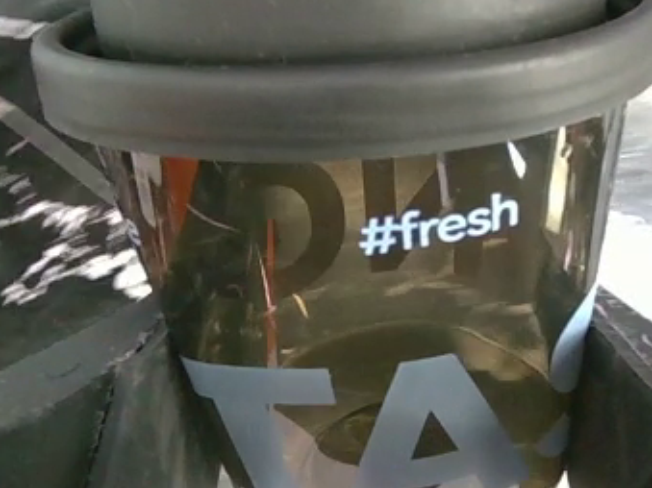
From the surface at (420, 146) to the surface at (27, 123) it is 6 inches.
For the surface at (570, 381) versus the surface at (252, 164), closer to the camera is the surface at (252, 164).
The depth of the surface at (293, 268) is 3 inches.
